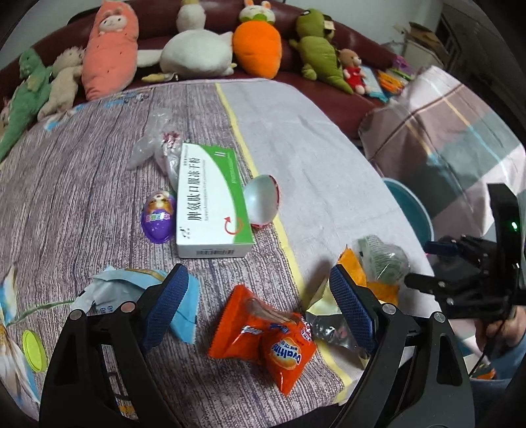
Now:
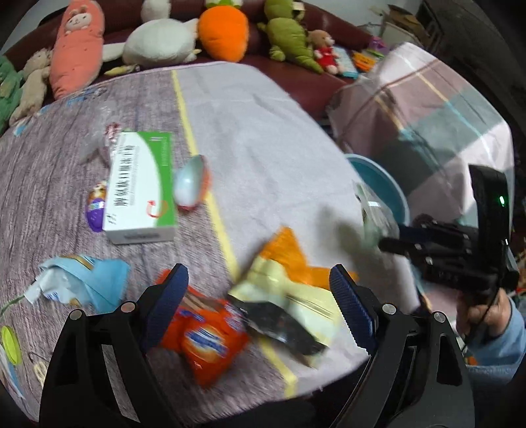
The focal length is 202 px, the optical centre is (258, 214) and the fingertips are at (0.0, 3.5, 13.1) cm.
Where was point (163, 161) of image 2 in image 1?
[232, 178]
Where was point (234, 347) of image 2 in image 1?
[307, 355]
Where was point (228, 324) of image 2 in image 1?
[303, 336]
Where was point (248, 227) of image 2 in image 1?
[311, 246]
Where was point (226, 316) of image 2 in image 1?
[302, 329]
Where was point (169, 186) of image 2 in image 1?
[242, 204]
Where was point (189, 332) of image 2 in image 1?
[273, 344]
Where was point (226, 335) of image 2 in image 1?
[301, 345]
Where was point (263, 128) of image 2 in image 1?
[313, 151]
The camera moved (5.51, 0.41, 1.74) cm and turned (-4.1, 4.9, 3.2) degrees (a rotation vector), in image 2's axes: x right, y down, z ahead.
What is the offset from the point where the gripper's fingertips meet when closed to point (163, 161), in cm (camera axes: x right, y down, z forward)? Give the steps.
In image 1: (232, 178)
Lens distortion: too large to triangulate
Estimated depth ≈ 20.5 cm
Right of the camera ≈ -10.7 cm
Down from the camera ≈ -5.9 cm
From the fingertips = (right, down, depth) − fingertips = (-10.7, -5.9, 20.5) − (0.0, 3.5, 13.1) = (-10.7, -9.4, 7.4) cm
If I closed now, would that point be between the fingertips? no
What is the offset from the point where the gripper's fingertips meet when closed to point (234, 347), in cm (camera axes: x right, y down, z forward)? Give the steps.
In image 1: (307, 355)
Lens distortion: too large to triangulate
Estimated depth ≈ 13.4 cm
Right of the camera ≈ -1.9 cm
Down from the camera ≈ 10.5 cm
From the fingertips = (right, down, depth) − fingertips = (-1.9, 10.5, 13.4) − (0.0, 3.5, 13.1) = (-1.9, 7.0, 0.3) cm
If I closed now, would that point be between the fingertips? no
